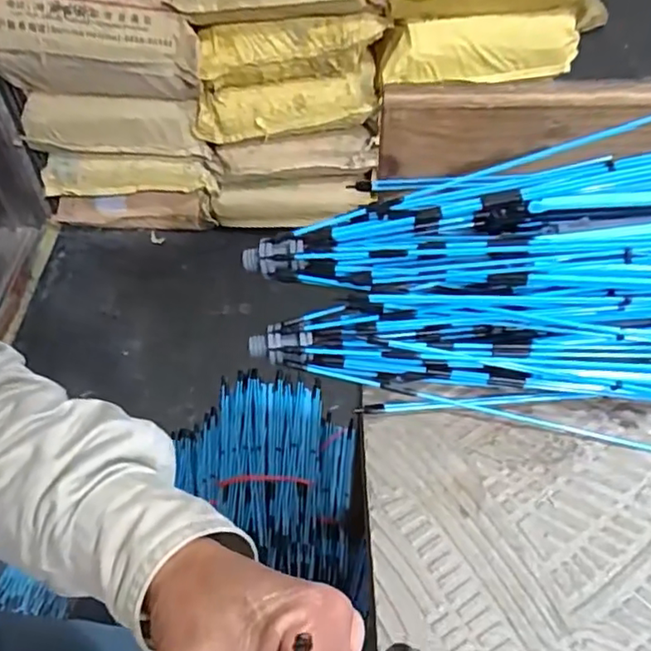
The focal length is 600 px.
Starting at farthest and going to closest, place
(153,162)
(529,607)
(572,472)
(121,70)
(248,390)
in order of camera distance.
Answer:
(153,162), (121,70), (248,390), (572,472), (529,607)

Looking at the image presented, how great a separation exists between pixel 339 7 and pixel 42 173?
76.9 centimetres

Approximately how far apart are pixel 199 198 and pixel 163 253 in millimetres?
166

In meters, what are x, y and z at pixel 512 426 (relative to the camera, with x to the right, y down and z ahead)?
(0.106, 0.059, 0.345)

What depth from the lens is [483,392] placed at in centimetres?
35.7

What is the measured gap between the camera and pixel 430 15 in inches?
48.47

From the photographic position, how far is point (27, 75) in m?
1.25

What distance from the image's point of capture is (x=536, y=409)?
1.156 ft

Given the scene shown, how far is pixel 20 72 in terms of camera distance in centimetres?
124.6

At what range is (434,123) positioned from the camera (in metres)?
0.40

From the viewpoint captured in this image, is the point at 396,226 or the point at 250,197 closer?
the point at 396,226

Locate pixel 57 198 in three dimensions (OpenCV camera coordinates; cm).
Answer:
(-66.7, -31.2, 146.5)

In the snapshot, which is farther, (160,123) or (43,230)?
(43,230)

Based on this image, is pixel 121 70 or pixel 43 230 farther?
pixel 43 230

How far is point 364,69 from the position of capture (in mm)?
1330

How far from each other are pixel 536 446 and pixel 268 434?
51.4 cm

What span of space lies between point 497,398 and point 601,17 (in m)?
2.38

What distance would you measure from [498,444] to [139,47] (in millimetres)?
1205

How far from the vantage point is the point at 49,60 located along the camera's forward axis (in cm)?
122.2

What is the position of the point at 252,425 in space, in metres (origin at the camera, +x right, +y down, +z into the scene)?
(-0.101, 0.138, 0.808)

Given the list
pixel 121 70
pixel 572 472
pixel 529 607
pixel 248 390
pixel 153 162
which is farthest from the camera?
pixel 153 162

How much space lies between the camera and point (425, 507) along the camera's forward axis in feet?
1.03

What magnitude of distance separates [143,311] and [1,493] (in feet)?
3.79
